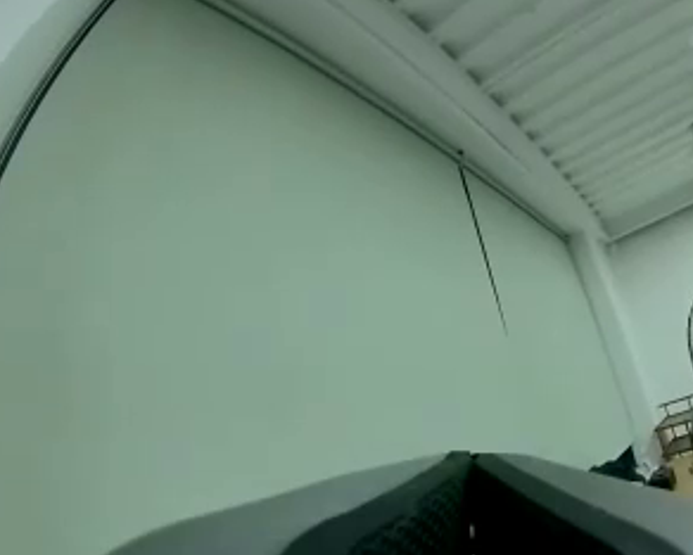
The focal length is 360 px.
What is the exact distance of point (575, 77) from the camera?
169.6cm

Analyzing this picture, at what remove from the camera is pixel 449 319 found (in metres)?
1.28

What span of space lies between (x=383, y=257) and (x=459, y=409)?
1.858 ft

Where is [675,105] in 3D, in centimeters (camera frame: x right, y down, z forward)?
(228.2, -133.2, 173.5)

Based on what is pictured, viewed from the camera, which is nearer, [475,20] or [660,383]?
[475,20]

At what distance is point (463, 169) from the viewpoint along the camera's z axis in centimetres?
194.8

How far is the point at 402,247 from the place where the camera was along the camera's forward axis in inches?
50.17

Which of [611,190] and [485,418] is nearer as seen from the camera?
[485,418]

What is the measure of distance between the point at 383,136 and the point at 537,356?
1298mm

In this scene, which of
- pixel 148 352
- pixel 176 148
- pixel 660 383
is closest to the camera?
pixel 148 352

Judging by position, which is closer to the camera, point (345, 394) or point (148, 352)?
point (148, 352)

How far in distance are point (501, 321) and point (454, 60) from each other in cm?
140.9

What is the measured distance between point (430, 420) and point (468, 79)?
69.76 inches

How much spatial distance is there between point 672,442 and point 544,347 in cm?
167.4

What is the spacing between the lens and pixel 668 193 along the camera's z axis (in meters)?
2.70

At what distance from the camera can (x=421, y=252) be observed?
4.390 ft

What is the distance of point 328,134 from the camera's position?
127.9 centimetres

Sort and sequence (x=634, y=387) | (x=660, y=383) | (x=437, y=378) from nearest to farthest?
(x=437, y=378) → (x=634, y=387) → (x=660, y=383)

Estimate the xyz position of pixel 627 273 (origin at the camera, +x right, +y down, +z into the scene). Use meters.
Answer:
(2.989, -0.051, 3.068)

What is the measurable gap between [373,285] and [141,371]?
2.185ft

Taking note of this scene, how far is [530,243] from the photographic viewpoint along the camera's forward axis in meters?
2.19

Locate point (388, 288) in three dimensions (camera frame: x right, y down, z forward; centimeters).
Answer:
(12.9, 3.4, 114.6)

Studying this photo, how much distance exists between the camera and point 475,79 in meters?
1.80
